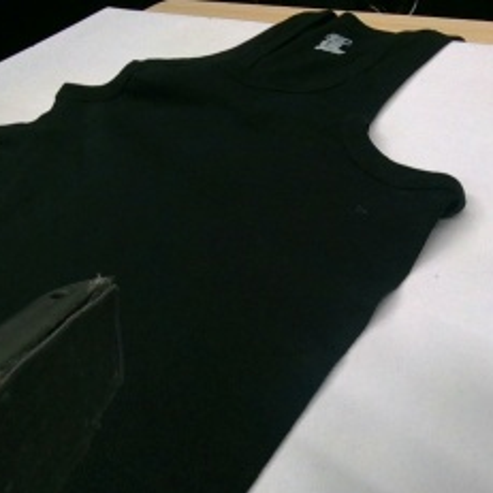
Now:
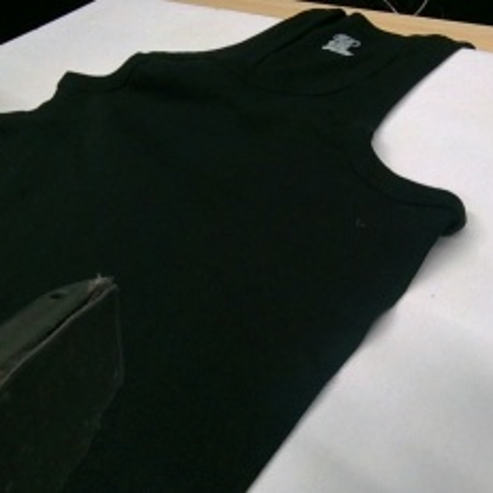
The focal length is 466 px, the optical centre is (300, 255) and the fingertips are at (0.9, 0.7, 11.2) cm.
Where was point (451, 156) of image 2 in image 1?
[447, 142]
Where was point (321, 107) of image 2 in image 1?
[316, 103]
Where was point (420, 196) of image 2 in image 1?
[418, 181]
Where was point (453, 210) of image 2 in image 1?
[452, 190]
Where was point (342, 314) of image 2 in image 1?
[347, 298]
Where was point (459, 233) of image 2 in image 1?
[459, 215]
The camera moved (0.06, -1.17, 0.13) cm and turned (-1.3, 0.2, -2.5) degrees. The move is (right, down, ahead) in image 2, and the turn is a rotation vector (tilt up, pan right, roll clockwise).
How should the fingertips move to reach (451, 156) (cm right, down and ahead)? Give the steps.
Match in image 1: (447, 142)
Lens distortion: small
Without the rotation = (447, 142) rotated by (1.3, -0.2, 2.5) degrees = (451, 137)
Shift in y = 137 - 156 = -19 px
Pixels from centre = 137 - 255 = -118 px
Depth = (focal length * move down - pixels from centre * move ahead) / shift = (466 * (-1.17) - (-118) * 0.13) / (-19) = (-545.22 - (-15.34)) / (-19) = -529.88 / (-19) = 27.9 cm
Right of the camera = (x - centre x) * depth / focal length = (451 - 300) * 27.9 / 466 = 9.0 cm
Down from the camera = (y - centre y) * depth / focal length = (156 - 255) * 27.9 / 466 = -5.9 cm
From the fingertips = (right, down, depth) - fingertips = (9.0, -5.9, 27.9) - (0.9, 0.7, 11.2) = (8.1, -6.6, 16.7) cm
Would the fingertips close on that exact spot? no
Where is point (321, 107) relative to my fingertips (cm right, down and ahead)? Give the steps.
Match in image 1: (316, 103)
Lens distortion: small
Without the rotation = (316, 103) rotated by (1.3, -0.2, 2.5) degrees = (321, 92)
Shift in y = 92 - 107 = -15 px
Pixels from centre = 92 - 255 = -163 px
Depth = (focal length * move down - pixels from centre * move ahead) / shift = (466 * (-1.17) - (-163) * 0.13) / (-15) = (-545.22 - (-21.19)) / (-15) = -524.03 / (-15) = 34.9 cm
Right of the camera = (x - centre x) * depth / focal length = (321 - 300) * 34.9 / 466 = 1.6 cm
Down from the camera = (y - centre y) * depth / focal length = (107 - 255) * 34.9 / 466 = -11.1 cm
From the fingertips = (right, down, depth) - fingertips = (1.6, -11.1, 34.9) - (0.9, 0.7, 11.2) = (0.7, -11.8, 23.7) cm
Would the fingertips close on that exact spot? no
